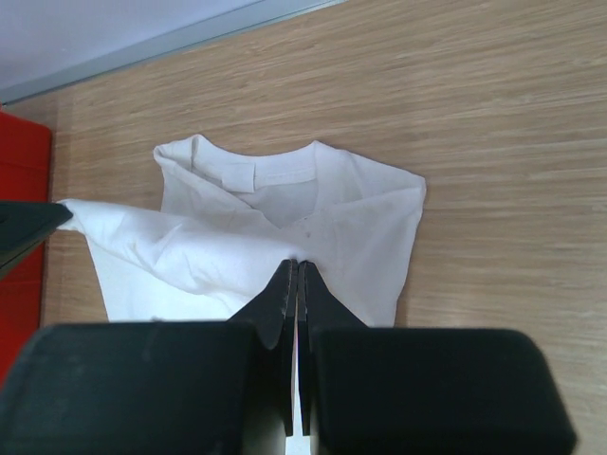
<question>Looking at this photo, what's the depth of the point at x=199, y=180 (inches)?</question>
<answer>13.8 inches</answer>
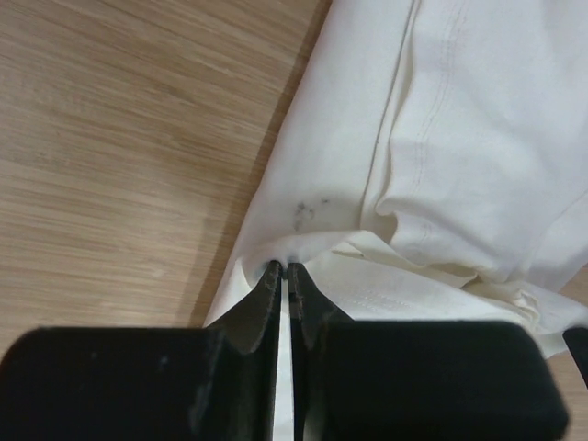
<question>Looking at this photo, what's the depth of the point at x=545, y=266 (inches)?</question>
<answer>9.2 inches</answer>
